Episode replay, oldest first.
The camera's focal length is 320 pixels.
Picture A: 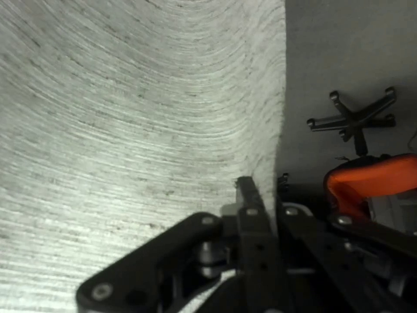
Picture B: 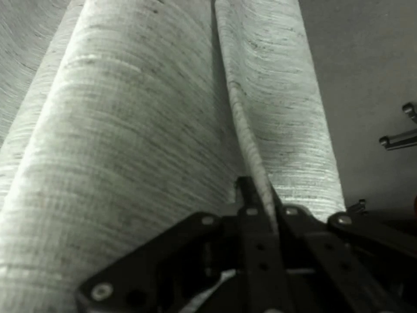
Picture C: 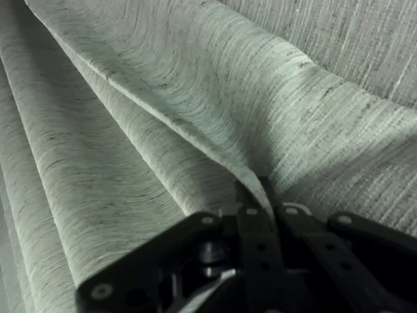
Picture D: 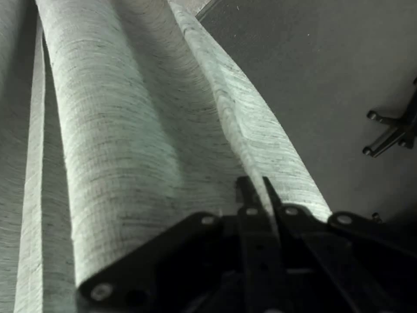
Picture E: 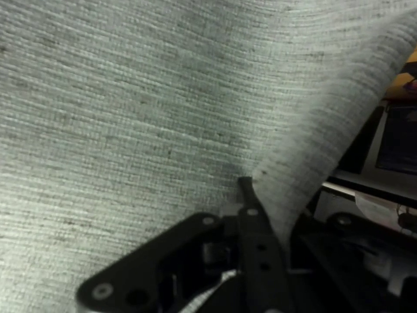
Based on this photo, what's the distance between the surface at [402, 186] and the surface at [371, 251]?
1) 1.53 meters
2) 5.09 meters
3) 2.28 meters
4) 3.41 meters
1
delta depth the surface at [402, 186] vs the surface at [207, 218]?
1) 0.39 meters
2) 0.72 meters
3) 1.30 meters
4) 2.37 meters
3
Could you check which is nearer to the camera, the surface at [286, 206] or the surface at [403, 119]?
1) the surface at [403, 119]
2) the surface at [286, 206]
2
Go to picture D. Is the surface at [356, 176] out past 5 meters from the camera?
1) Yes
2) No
2
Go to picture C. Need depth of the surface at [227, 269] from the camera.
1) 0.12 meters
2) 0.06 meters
1
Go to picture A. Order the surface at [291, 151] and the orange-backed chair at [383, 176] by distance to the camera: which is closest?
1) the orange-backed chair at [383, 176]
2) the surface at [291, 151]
1
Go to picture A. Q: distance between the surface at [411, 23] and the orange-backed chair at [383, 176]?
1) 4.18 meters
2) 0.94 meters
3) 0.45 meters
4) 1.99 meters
2
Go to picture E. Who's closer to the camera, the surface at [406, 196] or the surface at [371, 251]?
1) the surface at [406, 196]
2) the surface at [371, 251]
2
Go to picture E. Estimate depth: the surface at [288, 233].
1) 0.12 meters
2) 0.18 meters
1
